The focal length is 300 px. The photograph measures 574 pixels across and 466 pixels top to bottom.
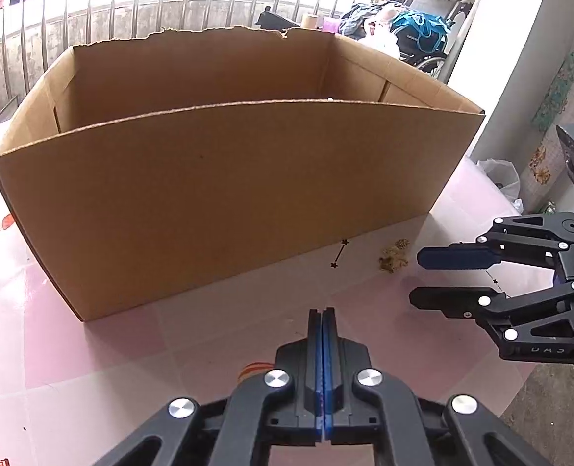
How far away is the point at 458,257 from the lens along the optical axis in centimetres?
17.0

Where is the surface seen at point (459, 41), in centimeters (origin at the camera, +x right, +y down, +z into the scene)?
(84.4, -99.7, 113.2)

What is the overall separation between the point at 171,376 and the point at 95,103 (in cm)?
25.8

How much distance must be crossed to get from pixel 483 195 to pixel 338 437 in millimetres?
374

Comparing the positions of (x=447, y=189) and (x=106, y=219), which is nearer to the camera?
(x=106, y=219)

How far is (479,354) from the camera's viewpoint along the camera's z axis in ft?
0.549

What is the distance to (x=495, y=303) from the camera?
12.6 cm

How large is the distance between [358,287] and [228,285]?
0.280 ft

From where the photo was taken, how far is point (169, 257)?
0.464ft

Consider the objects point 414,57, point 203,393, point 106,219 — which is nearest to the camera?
point 106,219

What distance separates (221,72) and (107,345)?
273 millimetres

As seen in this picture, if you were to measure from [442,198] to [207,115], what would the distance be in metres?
0.281

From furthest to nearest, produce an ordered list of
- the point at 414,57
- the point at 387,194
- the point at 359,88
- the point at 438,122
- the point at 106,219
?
the point at 414,57 → the point at 359,88 → the point at 387,194 → the point at 438,122 → the point at 106,219

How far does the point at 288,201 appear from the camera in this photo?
155 millimetres

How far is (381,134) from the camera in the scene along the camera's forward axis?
14.6 centimetres

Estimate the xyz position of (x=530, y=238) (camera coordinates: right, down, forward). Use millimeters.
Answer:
(154, 1, 148)

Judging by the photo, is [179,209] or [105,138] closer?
[105,138]

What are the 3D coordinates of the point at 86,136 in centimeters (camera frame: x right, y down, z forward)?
(-6.5, -3.1, 7.9)

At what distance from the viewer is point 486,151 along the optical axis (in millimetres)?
1154

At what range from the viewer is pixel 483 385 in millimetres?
150

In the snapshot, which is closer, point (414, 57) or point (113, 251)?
point (113, 251)

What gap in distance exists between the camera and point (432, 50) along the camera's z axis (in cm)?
124.0

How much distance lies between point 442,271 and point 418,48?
1.520m
